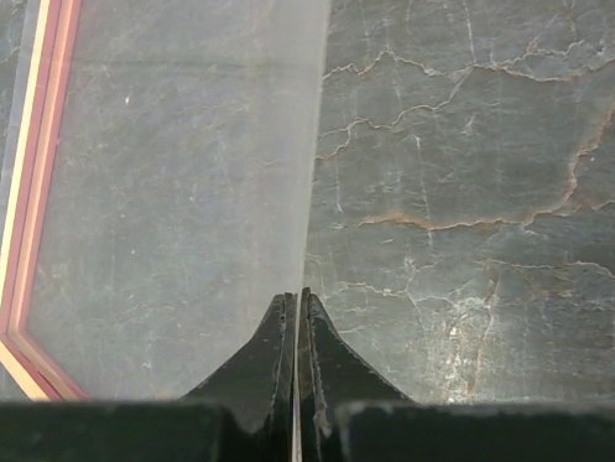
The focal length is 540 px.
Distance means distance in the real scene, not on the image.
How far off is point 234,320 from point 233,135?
93mm

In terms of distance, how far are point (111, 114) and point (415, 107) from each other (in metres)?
0.226

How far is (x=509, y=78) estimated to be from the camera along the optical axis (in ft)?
0.605

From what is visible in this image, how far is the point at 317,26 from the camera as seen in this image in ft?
0.791

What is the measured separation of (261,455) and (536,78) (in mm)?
171

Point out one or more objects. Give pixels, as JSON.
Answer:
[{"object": "clear sheet", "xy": [177, 169]}]

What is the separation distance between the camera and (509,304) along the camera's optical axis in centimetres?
18.0

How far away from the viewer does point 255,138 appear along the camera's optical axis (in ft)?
0.863

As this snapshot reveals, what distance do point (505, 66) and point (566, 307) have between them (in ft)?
0.275

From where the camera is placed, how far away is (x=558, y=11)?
0.175 m

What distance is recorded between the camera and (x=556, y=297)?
0.561ft

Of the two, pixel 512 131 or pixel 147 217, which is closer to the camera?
pixel 512 131

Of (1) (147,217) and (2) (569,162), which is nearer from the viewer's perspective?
(2) (569,162)

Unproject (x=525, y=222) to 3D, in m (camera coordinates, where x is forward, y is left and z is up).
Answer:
(0.179, -0.073, 0.003)

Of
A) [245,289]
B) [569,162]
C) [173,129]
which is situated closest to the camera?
[569,162]

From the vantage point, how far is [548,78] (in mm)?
176

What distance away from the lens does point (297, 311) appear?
4.95 inches

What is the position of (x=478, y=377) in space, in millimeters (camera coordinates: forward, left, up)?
(186, -60, -51)
